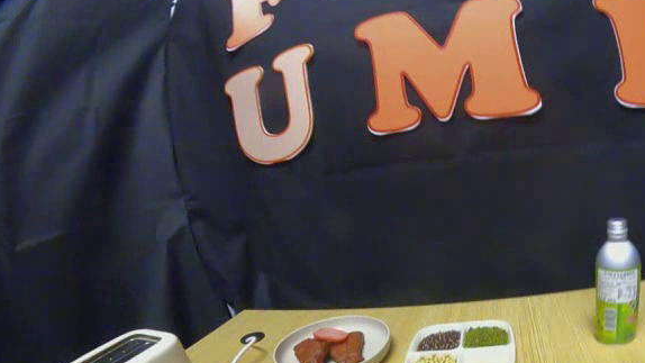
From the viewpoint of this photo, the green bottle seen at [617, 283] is 31.0 cm away.
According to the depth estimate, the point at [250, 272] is 109.8 cm from the camera.
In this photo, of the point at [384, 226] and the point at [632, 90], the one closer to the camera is the point at [632, 90].
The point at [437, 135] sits 71.7 cm from the camera.
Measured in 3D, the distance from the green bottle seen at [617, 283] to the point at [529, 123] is 41.0 cm.
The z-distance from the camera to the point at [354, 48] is 80.0 cm.
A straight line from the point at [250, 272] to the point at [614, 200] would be 99.8 cm long.
